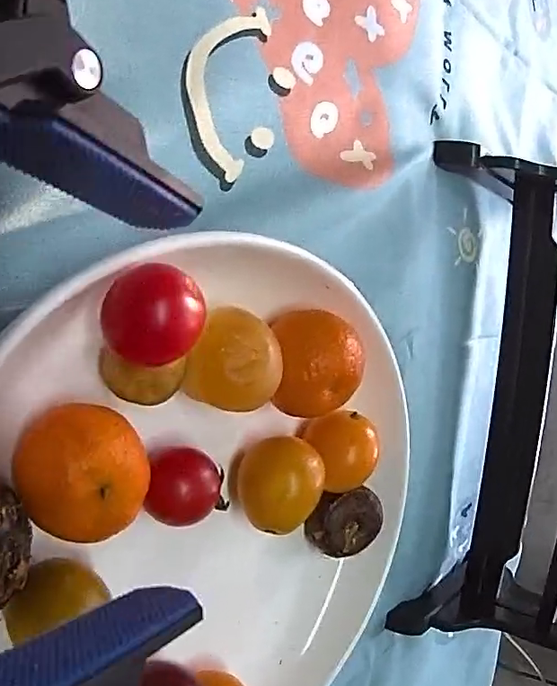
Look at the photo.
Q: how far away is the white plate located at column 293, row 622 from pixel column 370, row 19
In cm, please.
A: 32.6cm.
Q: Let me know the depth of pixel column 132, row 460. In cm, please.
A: 16.1cm.
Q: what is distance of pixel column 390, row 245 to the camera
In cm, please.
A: 29.7cm.
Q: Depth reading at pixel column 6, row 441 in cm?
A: 16.2cm.
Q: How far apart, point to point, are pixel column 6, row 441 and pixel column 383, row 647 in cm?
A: 33.6cm.
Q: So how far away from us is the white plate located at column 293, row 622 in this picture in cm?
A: 27.7cm.
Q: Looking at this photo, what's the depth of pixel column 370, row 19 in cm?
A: 25.0cm.
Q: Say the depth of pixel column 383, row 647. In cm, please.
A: 37.2cm.
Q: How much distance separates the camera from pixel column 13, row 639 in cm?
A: 14.9cm.
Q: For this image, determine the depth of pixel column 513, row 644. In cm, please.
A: 90.6cm.
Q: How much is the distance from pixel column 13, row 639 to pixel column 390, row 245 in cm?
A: 25.9cm.
